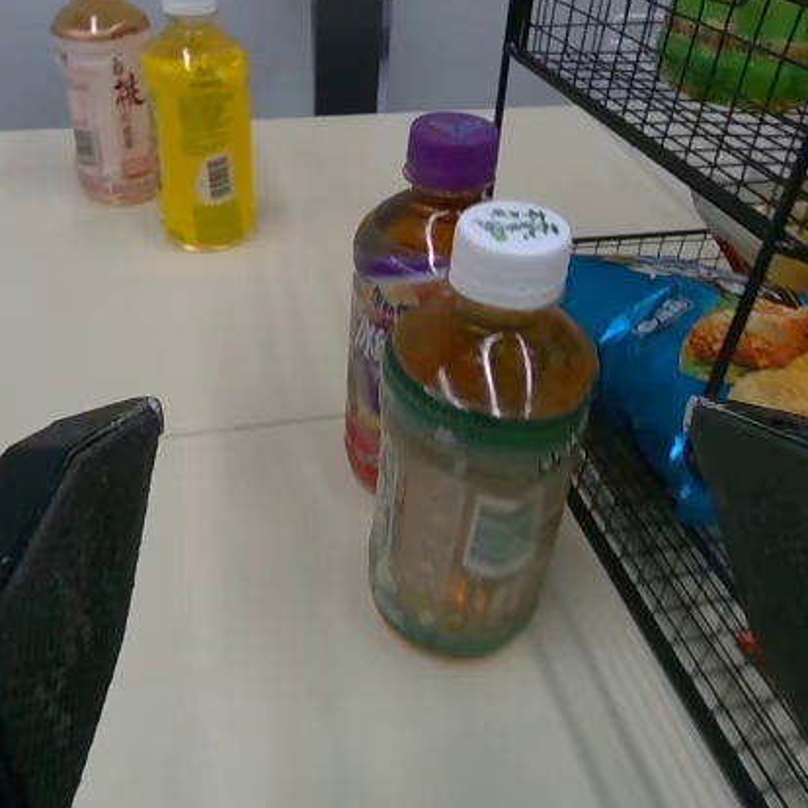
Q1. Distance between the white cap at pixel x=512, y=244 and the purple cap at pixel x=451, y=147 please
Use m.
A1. 0.067 metres

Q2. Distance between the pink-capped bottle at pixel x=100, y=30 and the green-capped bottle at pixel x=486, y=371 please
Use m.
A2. 0.379 metres

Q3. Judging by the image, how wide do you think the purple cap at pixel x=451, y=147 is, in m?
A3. 0.028 metres

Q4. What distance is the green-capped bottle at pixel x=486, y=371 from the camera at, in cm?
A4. 20.1 centimetres

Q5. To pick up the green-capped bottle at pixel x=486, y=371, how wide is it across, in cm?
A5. 5.5 centimetres

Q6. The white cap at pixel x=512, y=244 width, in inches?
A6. 1.1 inches

